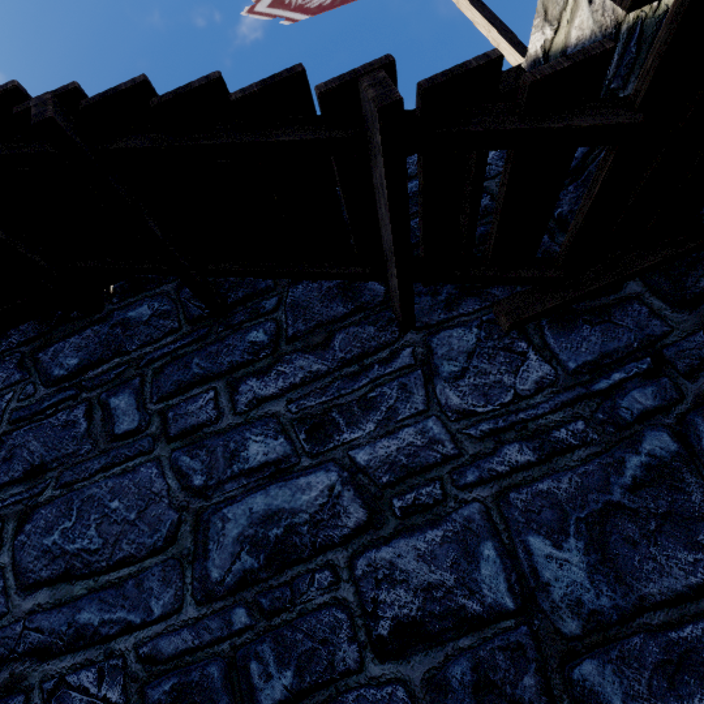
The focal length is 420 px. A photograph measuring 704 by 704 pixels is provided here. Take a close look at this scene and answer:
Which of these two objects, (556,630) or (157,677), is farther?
(157,677)

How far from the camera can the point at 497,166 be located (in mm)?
3507

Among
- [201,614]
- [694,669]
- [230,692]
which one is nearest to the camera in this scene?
[694,669]

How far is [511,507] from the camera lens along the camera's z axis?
96.3 inches

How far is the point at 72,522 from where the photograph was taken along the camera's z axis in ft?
9.36

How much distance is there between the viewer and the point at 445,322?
3008 mm

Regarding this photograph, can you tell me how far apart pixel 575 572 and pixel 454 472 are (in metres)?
0.81

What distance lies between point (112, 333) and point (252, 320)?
48.4 inches

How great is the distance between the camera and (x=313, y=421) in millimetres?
2864

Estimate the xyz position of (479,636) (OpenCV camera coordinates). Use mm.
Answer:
(688, 1546, 2211)

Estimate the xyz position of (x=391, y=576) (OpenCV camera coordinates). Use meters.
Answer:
(0.23, 1.32, 2.40)

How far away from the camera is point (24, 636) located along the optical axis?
2.59 m

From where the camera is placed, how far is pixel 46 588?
269 centimetres

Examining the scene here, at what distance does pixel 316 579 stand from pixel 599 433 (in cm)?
193

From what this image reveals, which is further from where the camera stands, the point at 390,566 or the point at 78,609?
the point at 78,609

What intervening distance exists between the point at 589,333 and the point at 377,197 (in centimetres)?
176

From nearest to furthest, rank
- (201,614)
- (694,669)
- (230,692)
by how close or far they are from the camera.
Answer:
(694,669) < (230,692) < (201,614)

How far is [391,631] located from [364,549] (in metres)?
0.45

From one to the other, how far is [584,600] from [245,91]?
2989 millimetres

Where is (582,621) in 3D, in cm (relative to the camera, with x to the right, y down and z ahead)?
(122, 143, 217)

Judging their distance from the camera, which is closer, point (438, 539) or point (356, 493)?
point (438, 539)

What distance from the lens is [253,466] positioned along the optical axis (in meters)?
2.80

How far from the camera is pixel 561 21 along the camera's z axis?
2945 millimetres
